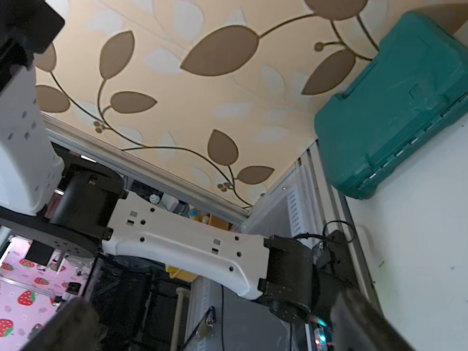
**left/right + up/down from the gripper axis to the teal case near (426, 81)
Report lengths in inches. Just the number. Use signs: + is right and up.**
[11.0, -1.7]

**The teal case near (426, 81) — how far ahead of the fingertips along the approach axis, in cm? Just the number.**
34.2

